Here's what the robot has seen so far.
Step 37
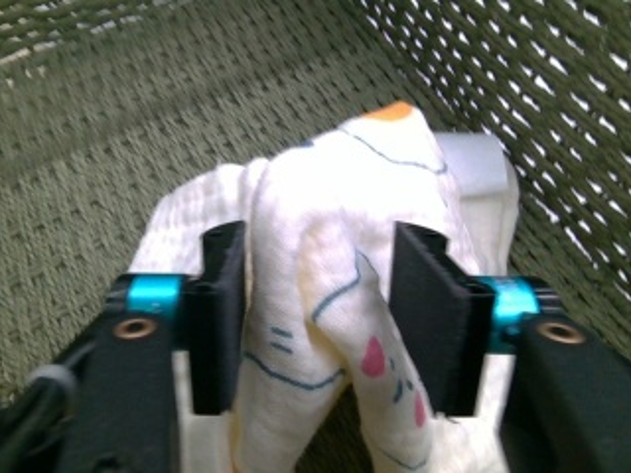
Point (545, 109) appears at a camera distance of 19 cm.
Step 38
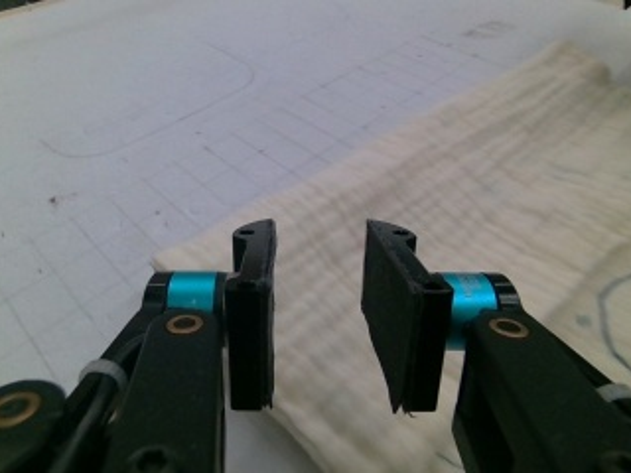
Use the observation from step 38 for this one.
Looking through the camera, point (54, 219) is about 19 cm away.
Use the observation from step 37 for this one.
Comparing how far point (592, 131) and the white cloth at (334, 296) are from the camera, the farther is point (592, 131).
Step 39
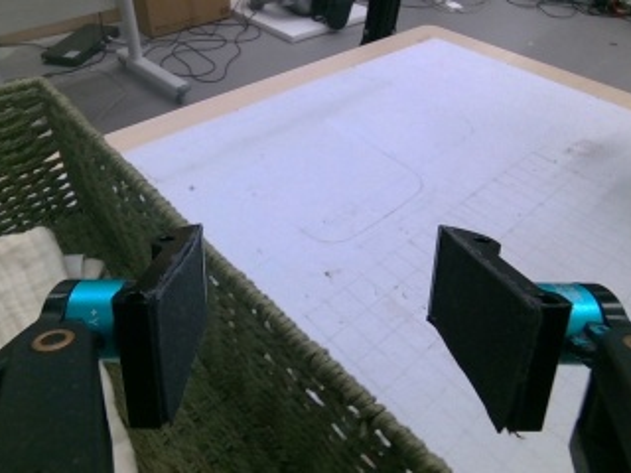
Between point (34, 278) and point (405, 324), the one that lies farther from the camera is point (405, 324).
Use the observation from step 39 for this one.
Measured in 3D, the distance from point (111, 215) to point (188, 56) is 204 cm.
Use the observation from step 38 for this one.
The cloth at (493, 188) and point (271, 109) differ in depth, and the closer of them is the cloth at (493, 188).
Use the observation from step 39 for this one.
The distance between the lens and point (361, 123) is 50 cm.
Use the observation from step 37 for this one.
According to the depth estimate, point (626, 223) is 18 cm from the camera.
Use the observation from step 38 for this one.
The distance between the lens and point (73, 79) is 27 cm.
